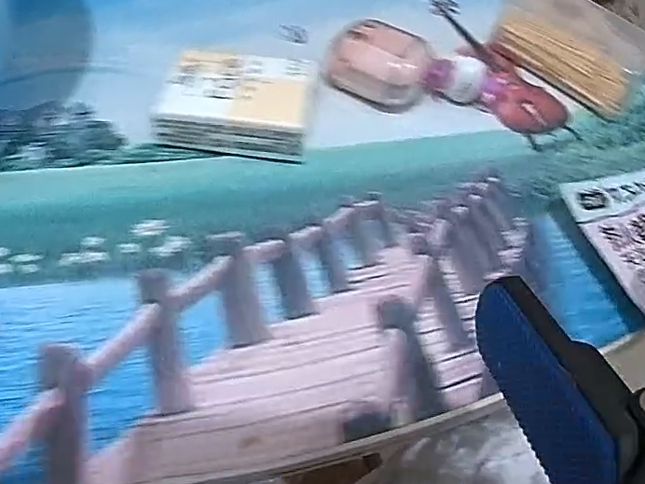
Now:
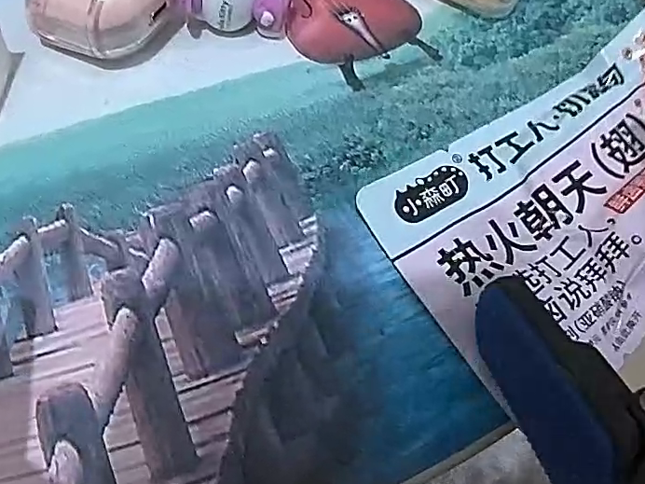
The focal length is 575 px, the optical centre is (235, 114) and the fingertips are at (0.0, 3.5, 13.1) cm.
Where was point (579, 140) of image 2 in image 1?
out of view
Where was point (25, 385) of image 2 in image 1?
[360, 295]
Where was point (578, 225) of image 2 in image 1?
out of view
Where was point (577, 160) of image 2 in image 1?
out of view
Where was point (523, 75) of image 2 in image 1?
[628, 158]
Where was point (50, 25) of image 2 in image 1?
[353, 75]
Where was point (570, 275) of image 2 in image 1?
out of view
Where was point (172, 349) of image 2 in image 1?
[452, 279]
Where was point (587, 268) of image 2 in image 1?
out of view
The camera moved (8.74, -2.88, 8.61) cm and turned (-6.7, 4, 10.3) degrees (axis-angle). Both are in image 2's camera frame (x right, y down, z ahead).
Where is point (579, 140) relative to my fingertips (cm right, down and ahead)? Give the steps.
Match in image 1: out of view, so can't triangulate
Depth by eye ≈ 13.8 cm
Right of the camera ≈ 9.5 cm
Down from the camera ≈ 0.7 cm
From the fingertips = (right, down, depth) - fingertips = (9.5, 0.7, 13.8) - (0.0, 3.5, 13.1) = (9.5, -2.8, 0.7) cm
Between the fingers? no
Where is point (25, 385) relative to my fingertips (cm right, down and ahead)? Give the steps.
Match in image 1: (360, 295)
Lens distortion: too large to triangulate
Depth by eye ≈ 11.4 cm
Right of the camera ≈ -4.8 cm
Down from the camera ≈ 6.2 cm
From the fingertips = (right, down, depth) - fingertips = (-4.8, 6.2, 11.4) - (0.0, 3.5, 13.1) = (-4.8, 2.7, -1.7) cm
Between the fingers? no
